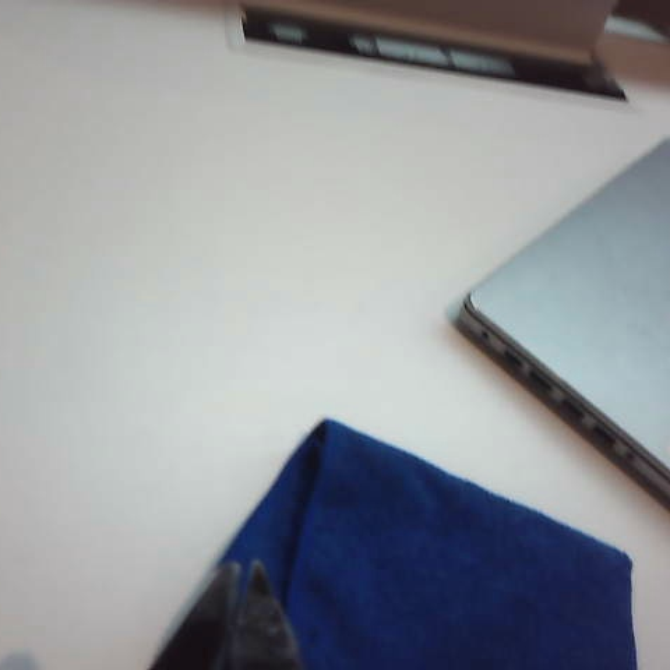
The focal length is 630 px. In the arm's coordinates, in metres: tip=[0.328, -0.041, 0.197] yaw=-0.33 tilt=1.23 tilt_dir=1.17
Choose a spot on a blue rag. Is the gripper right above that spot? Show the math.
Blue rag: at (401, 566)
Spot straight below the gripper: below the picture
Error right in the picture: about 0.084 m
Error up in the picture: about 0.070 m
Picture right, in the arm's axes = (cos(yaw), sin(yaw)) = (cos(-0.33), sin(-0.33)) = (0.946, -0.324)
Picture up, in the arm's axes = (-sin(yaw), cos(yaw)) = (0.324, 0.946)
Move = error right * picture right + error up * picture up = 0.084 * (0.946, -0.324) + 0.070 * (0.324, 0.946) = (0.102, 0.039) m
Target = tip + move = (0.328, -0.041) + (0.102, 0.039) = (0.430, -0.002) m
Length of the move = sqrt(0.102^2 + 0.039^2) = 0.109 m
Lined up (within 0.02 m)? 0.109 >= 0.02, so no
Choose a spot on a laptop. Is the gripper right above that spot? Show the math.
Laptop: at (613, 314)
Spot straight below the gripper: below the picture
Error right in the picture: about 0.229 m
Error up in the picture: about 0.236 m
Picture right, in the arm's axes = (cos(yaw), sin(yaw)) = (cos(-0.33), sin(-0.33)) = (0.946, -0.324)
Picture up, in the arm's axes = (-sin(yaw), cos(yaw)) = (0.324, 0.946)
Move = error right * picture right + error up * picture up = 0.229 * (0.946, -0.324) + 0.236 * (0.324, 0.946) = (0.293, 0.149) m
Target = tip + move = (0.328, -0.041) + (0.293, 0.149) = (0.621, 0.108) m
Length of the move = sqrt(0.293^2 + 0.149^2) = 0.329 m
Lined up (within 0.02 m)? 0.329 >= 0.02, so no
